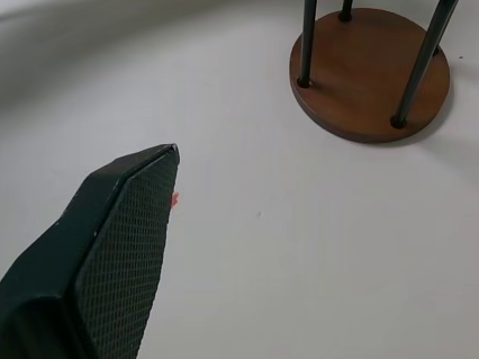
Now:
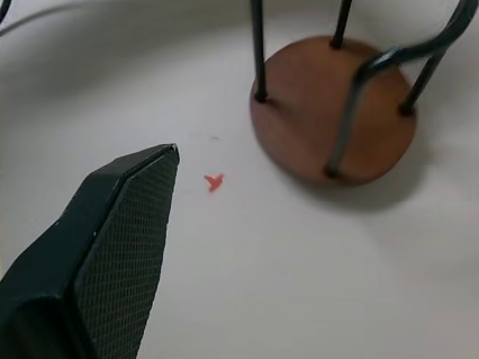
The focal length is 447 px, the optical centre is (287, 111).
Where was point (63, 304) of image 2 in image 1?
on the gripper
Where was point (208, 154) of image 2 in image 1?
hidden
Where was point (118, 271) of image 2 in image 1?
on the gripper
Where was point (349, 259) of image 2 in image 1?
[323, 273]
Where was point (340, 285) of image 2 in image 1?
[315, 303]
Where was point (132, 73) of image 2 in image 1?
[74, 90]
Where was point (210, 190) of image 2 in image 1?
hidden
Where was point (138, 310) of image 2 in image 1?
on the gripper
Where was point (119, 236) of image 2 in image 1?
on the gripper
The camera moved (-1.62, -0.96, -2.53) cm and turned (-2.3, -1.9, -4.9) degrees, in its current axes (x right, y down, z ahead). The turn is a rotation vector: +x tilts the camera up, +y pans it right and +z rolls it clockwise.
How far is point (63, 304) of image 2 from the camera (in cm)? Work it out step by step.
Same point in image 1: it moves with the camera, so can't triangulate
Depth ≈ 5.6 cm
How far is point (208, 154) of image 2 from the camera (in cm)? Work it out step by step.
Same point in image 1: hidden, so can't triangulate
Depth ≈ 28.9 cm
